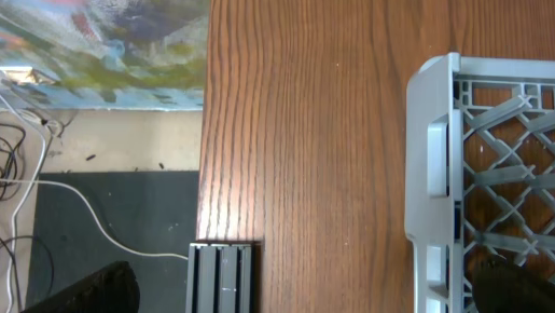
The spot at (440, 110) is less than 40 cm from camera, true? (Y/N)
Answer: Y
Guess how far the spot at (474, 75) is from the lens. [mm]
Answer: Close to 322 mm.
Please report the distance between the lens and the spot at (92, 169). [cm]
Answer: Its depth is about 136 cm.
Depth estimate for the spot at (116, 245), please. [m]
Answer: Maybe 1.29 m.
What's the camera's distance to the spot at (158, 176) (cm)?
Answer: About 133 cm.
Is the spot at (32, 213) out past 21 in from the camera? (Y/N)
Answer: Y
